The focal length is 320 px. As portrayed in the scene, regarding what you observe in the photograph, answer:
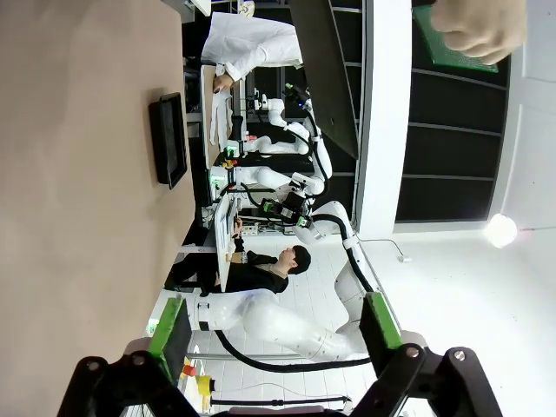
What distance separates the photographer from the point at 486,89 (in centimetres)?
418.1

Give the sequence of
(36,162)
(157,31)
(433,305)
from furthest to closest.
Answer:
(433,305) > (157,31) > (36,162)

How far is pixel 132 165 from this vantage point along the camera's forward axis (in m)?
0.49

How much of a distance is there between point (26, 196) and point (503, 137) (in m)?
6.30

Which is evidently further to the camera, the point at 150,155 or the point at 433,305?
the point at 433,305

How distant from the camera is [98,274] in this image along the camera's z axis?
0.37 metres

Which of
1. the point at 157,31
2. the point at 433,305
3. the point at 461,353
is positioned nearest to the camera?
the point at 461,353

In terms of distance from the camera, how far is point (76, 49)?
0.943 feet

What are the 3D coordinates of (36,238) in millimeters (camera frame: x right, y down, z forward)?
(-236, 25, 243)

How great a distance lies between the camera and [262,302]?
83.8cm

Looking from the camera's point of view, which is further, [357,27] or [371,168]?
[371,168]

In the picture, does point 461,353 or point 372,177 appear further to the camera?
point 372,177

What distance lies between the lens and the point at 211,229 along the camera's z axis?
2.03 m

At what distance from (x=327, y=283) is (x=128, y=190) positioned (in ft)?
13.23

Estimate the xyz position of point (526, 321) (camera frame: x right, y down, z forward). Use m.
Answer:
(3.316, 1.449, 3.074)

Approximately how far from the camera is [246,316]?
2.726 ft

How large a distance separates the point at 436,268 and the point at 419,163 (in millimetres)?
1733

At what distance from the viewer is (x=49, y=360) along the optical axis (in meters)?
0.23

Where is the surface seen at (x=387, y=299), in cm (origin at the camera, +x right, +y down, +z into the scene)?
(143.6, 111.9, 382.5)

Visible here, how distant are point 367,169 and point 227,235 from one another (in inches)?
125.97

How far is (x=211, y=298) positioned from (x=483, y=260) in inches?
197.38

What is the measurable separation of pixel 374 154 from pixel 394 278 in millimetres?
1889

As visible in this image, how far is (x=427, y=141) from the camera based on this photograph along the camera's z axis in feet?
15.25
